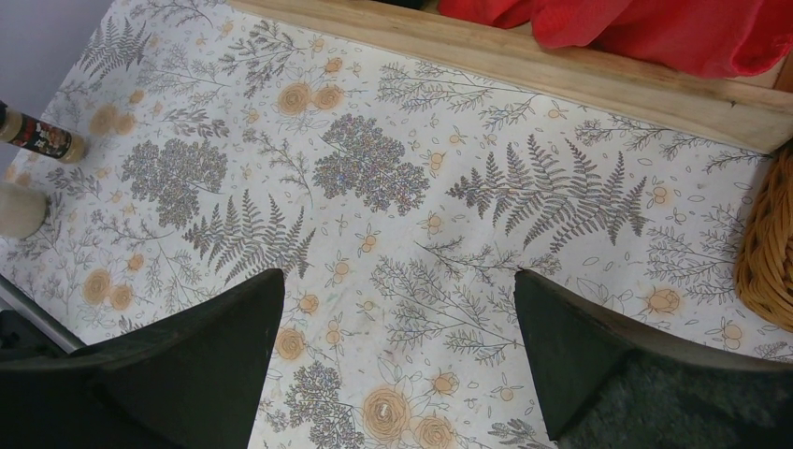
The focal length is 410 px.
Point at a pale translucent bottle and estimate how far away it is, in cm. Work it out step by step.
Pixel: (23, 201)
Edges: (23, 187), (23, 238)
Size in the image = 238 - 187 = 51 px
Physical size: about 6.1 cm
Distance from the camera = focal length * physical size / size in the image = 410 * 6.1 / 51 = 49.0 cm
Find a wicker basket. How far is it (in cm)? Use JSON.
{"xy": [764, 266], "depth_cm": 23.1}
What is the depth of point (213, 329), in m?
0.094
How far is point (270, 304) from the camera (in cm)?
13.5
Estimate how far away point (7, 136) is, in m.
0.427
